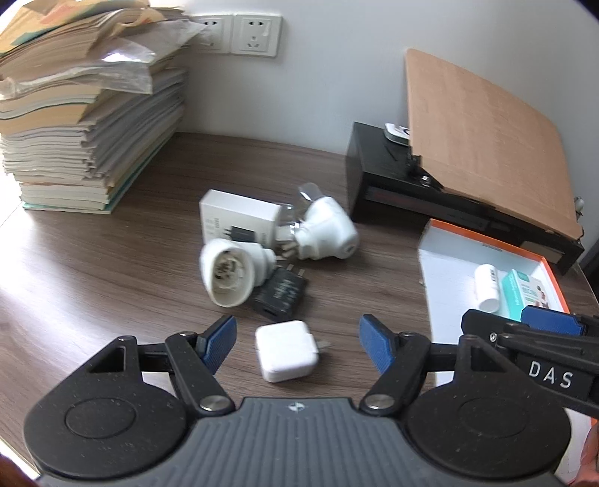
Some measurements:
Need depth of the spot at pixel (145, 221) from the camera. Report lengths in millimetres. Number only.
=> 305
Looking at this photo, is the spot at pixel (309, 195) farther from the camera than the spot at pixel (205, 53)? (Y/N)
=> N.
How far do you reckon the spot at pixel (69, 242) is from the spot at pixel (385, 105)? Report lengths in millimetres. Number only.
=> 534
Distance from camera to the spot at pixel (385, 105): does it exceed 1000 mm? (Y/N)
=> N.
the depth at the spot at pixel (338, 214)? Report lengths in millimetres. Number only.
=> 282
